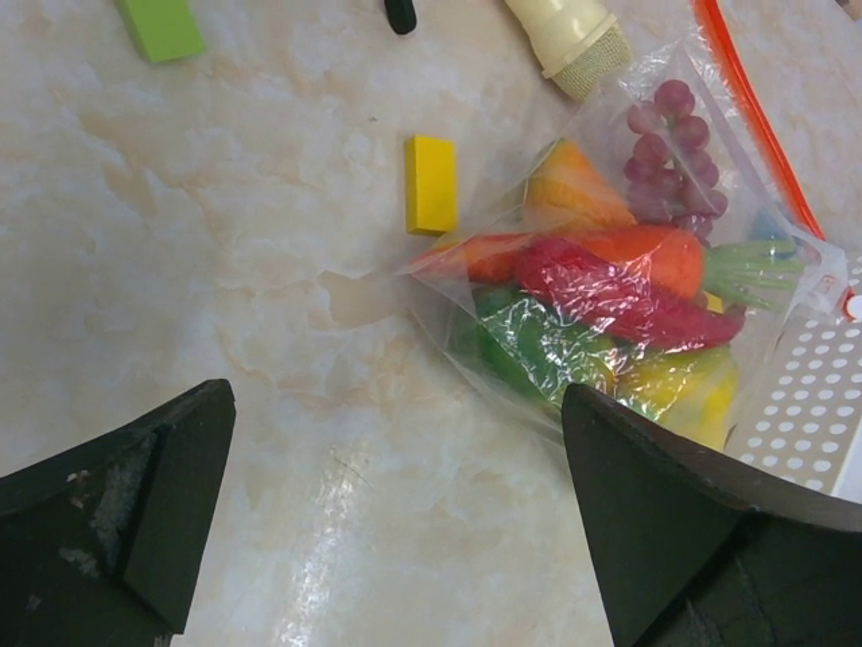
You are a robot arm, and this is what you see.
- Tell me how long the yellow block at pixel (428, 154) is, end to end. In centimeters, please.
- 5.2 cm
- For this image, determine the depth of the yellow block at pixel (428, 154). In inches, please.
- 12.1 in
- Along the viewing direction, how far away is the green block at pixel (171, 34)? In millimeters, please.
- 250 mm
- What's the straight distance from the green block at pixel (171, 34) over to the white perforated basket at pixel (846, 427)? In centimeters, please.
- 43.5 cm
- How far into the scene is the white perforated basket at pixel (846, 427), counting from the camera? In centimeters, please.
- 35.6 cm
